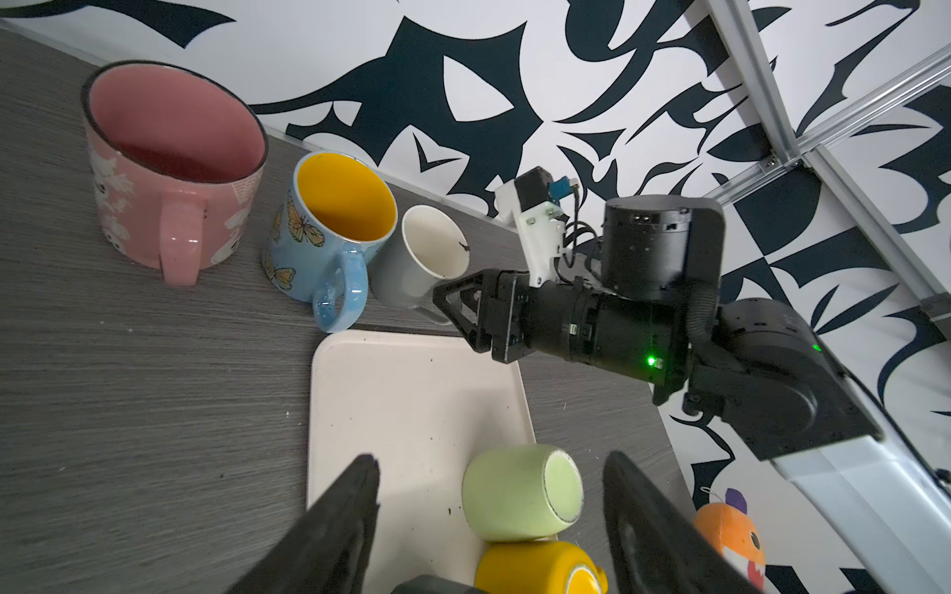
Which object is more distant from the gripper's fingertips, the pink mug at (176, 139) or the blue butterfly mug at (308, 256)?
Answer: the pink mug
In this image, would the green mug at (523, 491) be right or left of the pink mug at (176, 139)?
Answer: right
i'm wondering: would 20 cm forward leave the fingertips short of the green mug at (523, 491)? Answer yes or no.
Answer: no
In the image, should the green mug at (523, 491) move up or down to reach the blue butterfly mug at (308, 256)?
Answer: up
